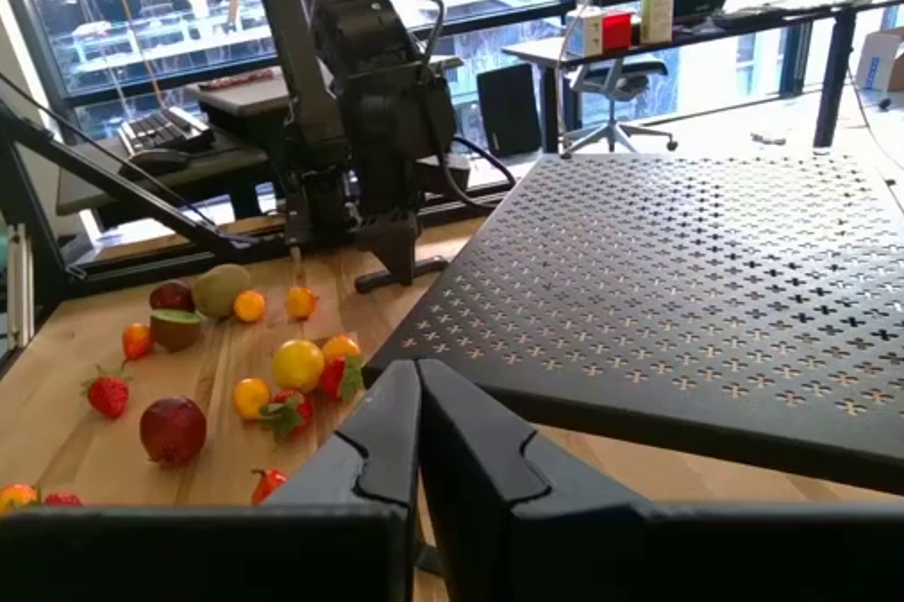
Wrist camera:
Input: Holding the fruit at (172, 424) still, which way must the gripper be shifted, right or left as the camera sees it, to end up at the fruit at (172, 424)?
Output: Left.
Input: Would cropping away the left half of the photo leave the fruit at (172, 424) in it?
Output: No.
Input: If the camera had to face away from the red strawberry at (288, 413), which way would it rotate, right or left?
Output: Right.
Input: If a spotlight crossed the photo starting at the left edge, would it light the red strawberry at (288, 413) after or before lighting the centre?
Output: Before.
